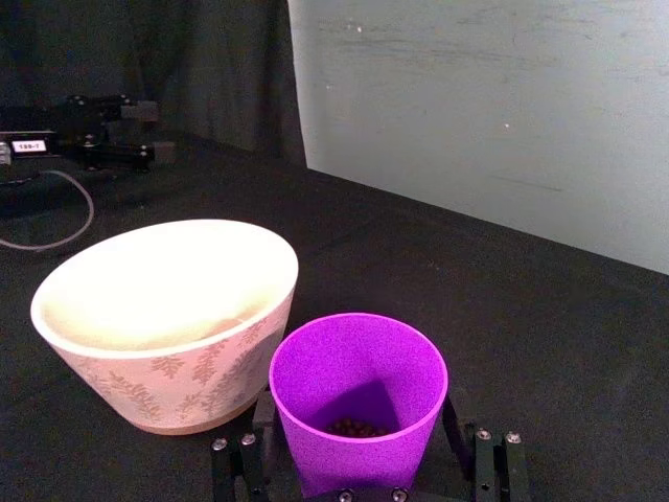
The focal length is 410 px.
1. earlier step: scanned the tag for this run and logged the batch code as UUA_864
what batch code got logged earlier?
the batch code logged was UUA_864.
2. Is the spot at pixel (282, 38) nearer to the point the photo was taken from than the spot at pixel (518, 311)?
no
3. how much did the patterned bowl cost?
i can't tell what it cost from a photo.
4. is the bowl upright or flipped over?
it's upright, with its open side facing up.
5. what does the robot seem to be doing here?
it looks like it's holding a cup of small round bits next to a bowl, maybe to pour them in.
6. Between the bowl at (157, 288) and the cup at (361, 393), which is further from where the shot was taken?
the bowl
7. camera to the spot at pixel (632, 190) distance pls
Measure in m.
0.592 meters
